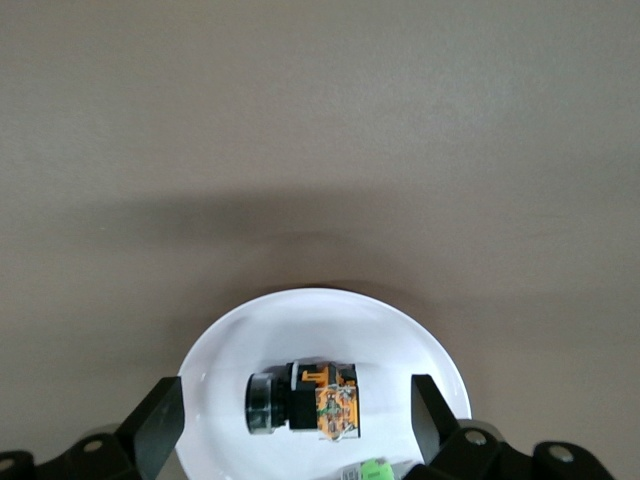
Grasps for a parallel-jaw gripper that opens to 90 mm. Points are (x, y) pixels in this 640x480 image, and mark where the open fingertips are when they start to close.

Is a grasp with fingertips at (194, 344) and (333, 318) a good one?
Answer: No

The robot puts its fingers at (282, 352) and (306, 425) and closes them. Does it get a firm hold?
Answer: Yes

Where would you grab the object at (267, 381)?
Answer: [[280, 340], [344, 447]]

